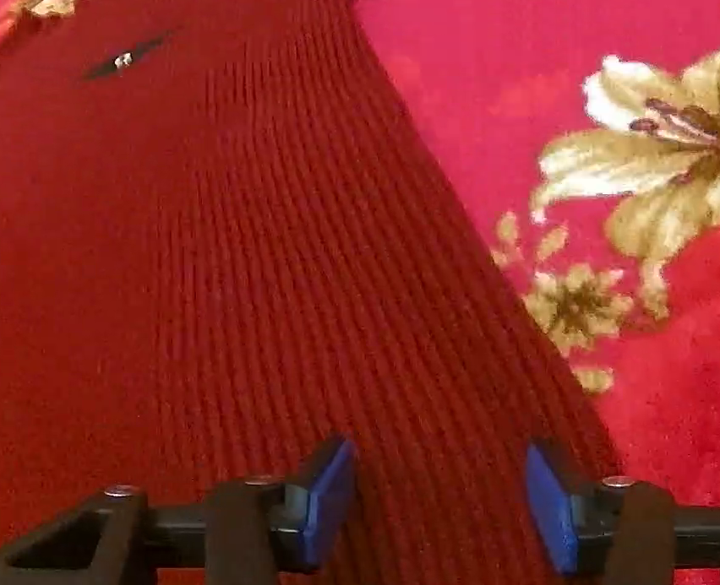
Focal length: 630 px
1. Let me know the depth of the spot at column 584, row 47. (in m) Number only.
0.264
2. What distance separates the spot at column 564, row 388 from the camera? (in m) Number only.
0.155
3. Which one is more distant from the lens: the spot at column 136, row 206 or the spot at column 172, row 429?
spot at column 136, row 206
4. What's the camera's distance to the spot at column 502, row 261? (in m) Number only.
0.206
